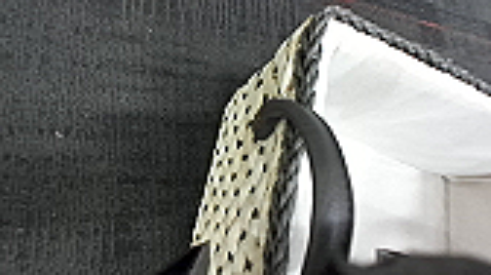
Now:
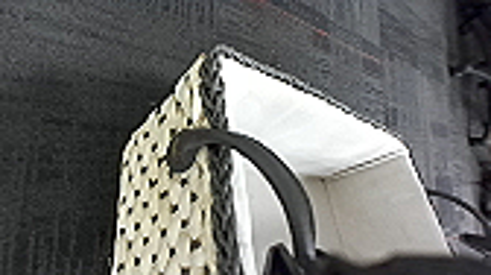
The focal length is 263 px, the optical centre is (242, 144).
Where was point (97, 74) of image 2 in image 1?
[174, 117]
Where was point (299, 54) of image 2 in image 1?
hidden
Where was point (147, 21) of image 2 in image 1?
[224, 47]
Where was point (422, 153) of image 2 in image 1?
out of view
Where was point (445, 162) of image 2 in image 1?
out of view
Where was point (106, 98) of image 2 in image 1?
[185, 144]
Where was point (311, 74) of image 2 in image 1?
hidden
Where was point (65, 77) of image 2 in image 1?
[140, 126]
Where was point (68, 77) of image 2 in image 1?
[143, 125]
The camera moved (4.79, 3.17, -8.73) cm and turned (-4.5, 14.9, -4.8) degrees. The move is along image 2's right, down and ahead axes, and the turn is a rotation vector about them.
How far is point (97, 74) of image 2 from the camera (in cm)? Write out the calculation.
In image 1: (174, 117)
Lens distortion: small
Without the rotation = (174, 117) rotated by (4.5, -14.9, 4.8) degrees = (96, 82)
Shift in y = 82 - 74 = 8 px, too small to triangulate
Depth by eye: about 34.5 cm
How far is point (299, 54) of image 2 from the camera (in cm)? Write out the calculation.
In image 1: hidden, so can't triangulate
Depth by eye: about 60.4 cm
